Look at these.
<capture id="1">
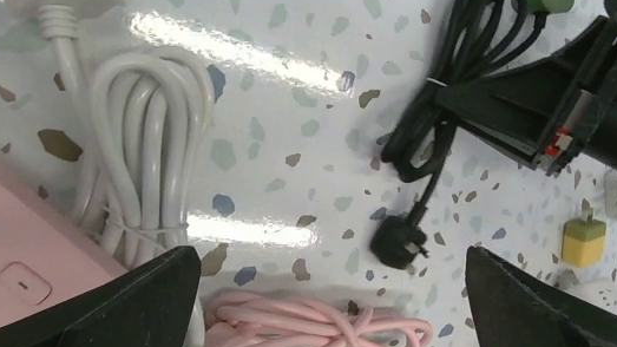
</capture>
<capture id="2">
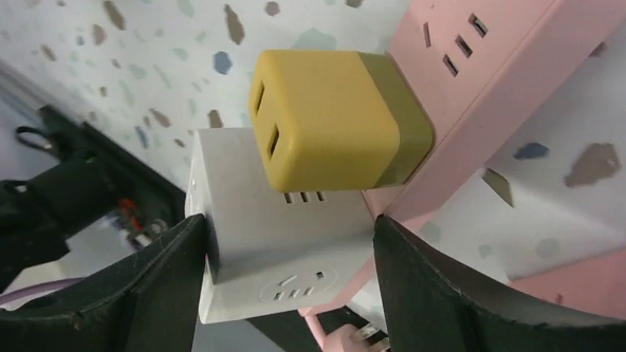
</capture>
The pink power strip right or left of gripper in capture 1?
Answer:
Left.
